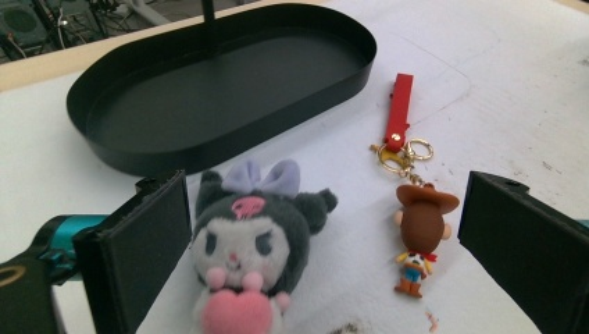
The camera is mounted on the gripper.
So how far away from us is the plush @ 243,244 in this picture?
14.7 cm

Looking at this photo, is the point at 239,217 farther from the camera than the point at 363,226? Write 1 for yes and 0 for no.
0

Please report the distance between the lens and the keychain @ 418,224.
19.2 cm

Could you estimate how far the point at 97,194 is from the camera?
21.8 cm

Tell me whether the point at 217,106 is closer to the camera than the point at 214,309. Write 1 for yes and 0 for no.
0

What is the distance between the camera and the point at 416,227?
19.1 cm

